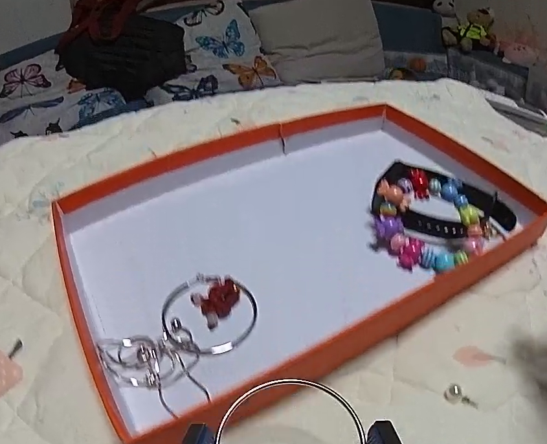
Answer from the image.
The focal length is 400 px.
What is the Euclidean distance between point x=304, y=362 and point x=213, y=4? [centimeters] Estimated: 176.7 centimeters.
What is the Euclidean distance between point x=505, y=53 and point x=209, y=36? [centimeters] Estimated: 143.9 centimeters.
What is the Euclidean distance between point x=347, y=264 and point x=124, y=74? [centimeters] Estimated: 147.5 centimeters.
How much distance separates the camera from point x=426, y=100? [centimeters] Approximately 49.0 centimeters.
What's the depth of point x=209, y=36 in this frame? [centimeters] Maybe 153.1 centimeters.
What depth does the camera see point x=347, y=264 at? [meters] It's roughly 0.226 meters from the lens.
